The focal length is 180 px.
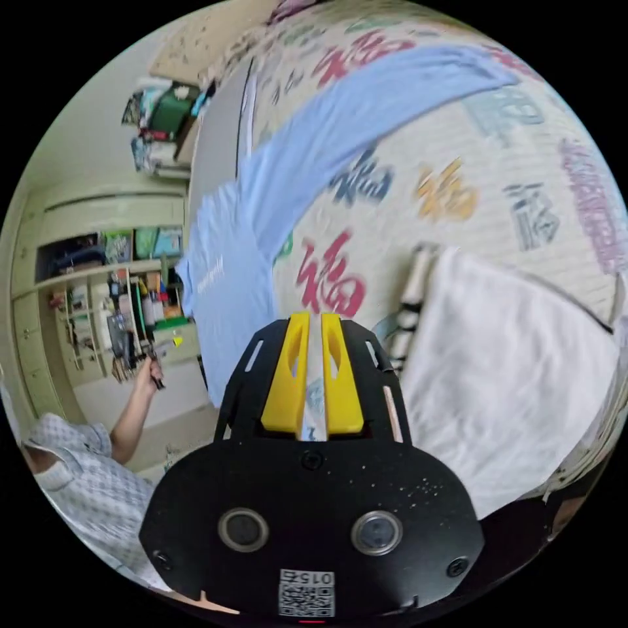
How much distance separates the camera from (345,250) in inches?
10.22

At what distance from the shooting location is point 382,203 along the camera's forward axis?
0.206 meters

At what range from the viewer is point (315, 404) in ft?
1.237

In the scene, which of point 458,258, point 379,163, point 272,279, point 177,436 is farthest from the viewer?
point 177,436

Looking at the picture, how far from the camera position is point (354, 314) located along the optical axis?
10.78 inches

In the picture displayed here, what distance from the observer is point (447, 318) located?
15.9 cm

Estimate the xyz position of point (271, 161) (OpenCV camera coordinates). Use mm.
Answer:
(-100, -355, 318)

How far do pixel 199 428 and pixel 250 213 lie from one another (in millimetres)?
3608

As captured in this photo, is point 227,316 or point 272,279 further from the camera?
point 227,316

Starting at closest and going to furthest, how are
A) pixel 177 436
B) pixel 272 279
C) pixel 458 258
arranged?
pixel 458 258 < pixel 272 279 < pixel 177 436

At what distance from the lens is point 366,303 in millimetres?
257

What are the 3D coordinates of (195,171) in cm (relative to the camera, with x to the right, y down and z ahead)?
(-65.2, -80.1, 67.2)

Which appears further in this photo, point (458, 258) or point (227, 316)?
point (227, 316)

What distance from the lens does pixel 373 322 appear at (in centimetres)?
25.7

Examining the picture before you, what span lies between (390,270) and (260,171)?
0.395 meters

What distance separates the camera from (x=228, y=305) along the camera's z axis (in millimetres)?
523

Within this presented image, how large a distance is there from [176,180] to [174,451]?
401.0cm

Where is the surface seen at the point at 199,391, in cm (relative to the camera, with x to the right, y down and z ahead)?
(-220.9, 135.1, 291.3)

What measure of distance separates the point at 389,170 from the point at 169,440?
369.6cm

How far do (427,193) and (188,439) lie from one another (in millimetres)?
3739

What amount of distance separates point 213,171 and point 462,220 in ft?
2.637

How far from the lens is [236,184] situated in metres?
0.410
